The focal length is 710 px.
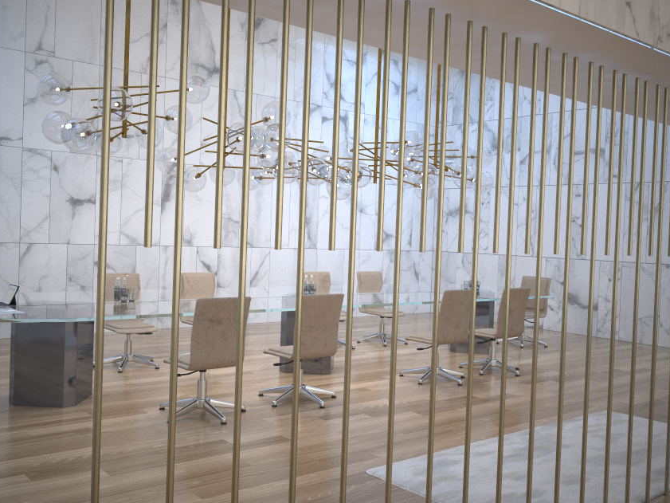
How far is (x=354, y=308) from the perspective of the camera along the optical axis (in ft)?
42.9

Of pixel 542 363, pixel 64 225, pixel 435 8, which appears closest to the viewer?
pixel 435 8

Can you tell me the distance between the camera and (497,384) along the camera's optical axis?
7504 millimetres

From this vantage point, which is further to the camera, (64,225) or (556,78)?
(64,225)

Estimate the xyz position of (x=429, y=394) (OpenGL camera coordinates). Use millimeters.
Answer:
(915, -1389, -6912)

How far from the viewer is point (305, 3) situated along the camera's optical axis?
9.82 ft

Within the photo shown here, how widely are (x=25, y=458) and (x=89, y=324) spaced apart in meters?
1.80

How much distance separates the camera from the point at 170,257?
10.6 m

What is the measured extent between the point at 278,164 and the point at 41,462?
10.3 feet

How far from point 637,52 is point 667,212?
314 inches

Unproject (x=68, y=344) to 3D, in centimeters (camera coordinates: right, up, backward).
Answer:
(-222, -77, -583)

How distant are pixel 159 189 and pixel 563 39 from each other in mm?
7951

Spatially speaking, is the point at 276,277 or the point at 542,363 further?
the point at 276,277

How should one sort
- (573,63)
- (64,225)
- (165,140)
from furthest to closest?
(165,140)
(64,225)
(573,63)

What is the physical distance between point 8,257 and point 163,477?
5.92m

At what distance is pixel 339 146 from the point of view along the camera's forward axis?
8.93 metres

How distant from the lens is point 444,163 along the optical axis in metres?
2.93

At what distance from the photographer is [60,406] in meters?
5.83

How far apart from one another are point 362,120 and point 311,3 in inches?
419

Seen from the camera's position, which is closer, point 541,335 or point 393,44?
point 393,44

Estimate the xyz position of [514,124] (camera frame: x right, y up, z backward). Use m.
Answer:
(0.82, 0.58, -3.23)

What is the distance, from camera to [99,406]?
203 centimetres

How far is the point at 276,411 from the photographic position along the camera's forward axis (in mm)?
5996
